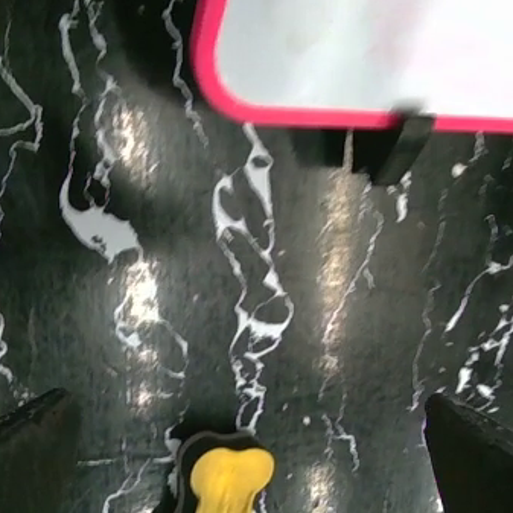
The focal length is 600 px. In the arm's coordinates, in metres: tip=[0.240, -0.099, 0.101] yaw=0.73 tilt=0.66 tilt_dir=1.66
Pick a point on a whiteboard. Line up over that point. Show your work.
Whiteboard: at (458, 23)
Spot straight below the gripper: (157, 291)
Offset right in the picture ≈ 0.081 m
Offset up in the picture ≈ 0.092 m
Picture right, in the arm's axes = (cos(yaw), sin(yaw)) = (cos(0.73), sin(0.73)) = (0.745, 0.667)
Picture up, in the arm's axes = (-sin(yaw), cos(yaw)) = (-0.667, 0.745)
Move = offset right × picture right + offset up × picture up = 0.081 × (0.745, 0.667) + 0.092 × (-0.667, 0.745) = (-0.001, 0.123) m
New position = tip + move = (0.240, -0.099) + (-0.001, 0.123) = (0.239, 0.024) m
Length of the move = √((-0.001)² + 0.123²) = 0.123 m
Lined up before moving (within 0.02 m)? 0.123 ≥ 0.02, so no
